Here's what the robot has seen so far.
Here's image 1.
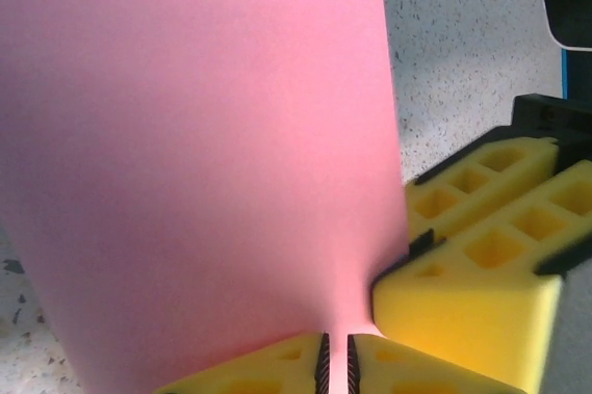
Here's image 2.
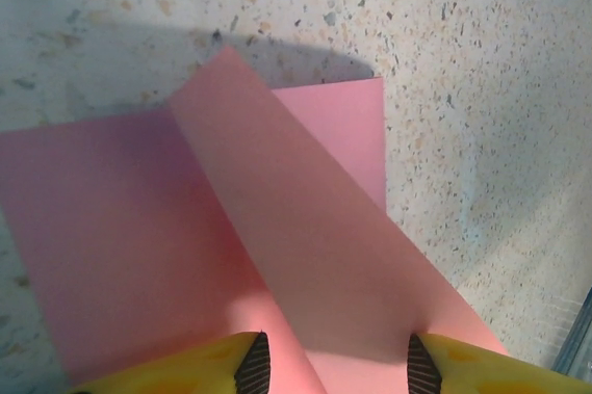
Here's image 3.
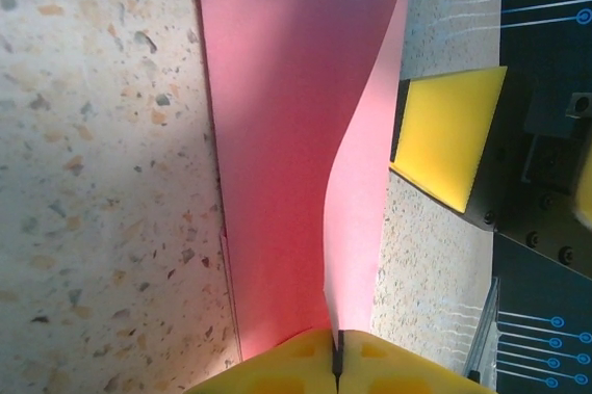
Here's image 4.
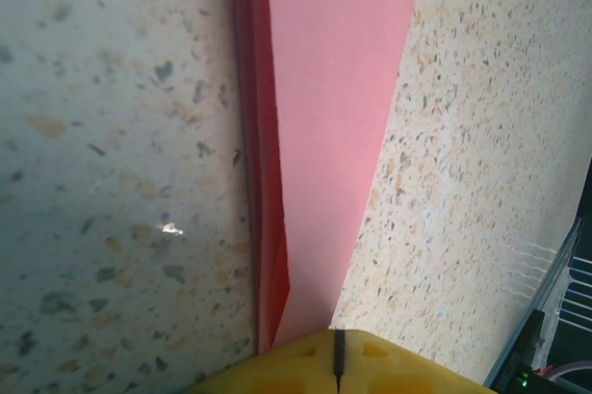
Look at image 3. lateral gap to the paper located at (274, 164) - Left by 0.7 in
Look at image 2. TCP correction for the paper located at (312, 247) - Left by 0.2 in and up by 0.9 in
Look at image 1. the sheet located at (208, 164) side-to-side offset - Left by 0.9 in
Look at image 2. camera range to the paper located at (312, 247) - 3.6 in
